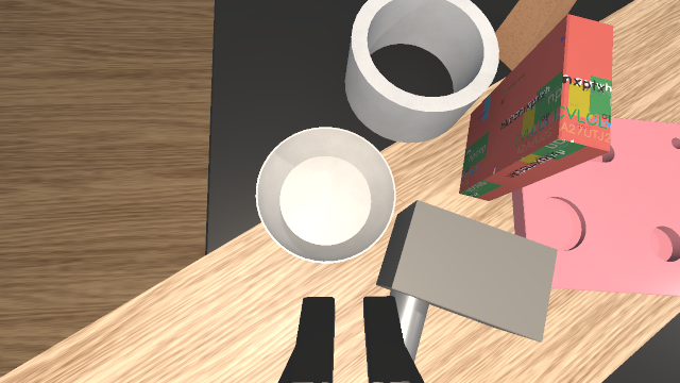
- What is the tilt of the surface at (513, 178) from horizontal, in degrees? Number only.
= 90
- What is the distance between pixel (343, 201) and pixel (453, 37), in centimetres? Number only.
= 14.4
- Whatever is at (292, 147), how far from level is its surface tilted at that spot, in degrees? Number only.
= 64
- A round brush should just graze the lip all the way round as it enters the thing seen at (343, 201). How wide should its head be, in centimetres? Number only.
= 8.5
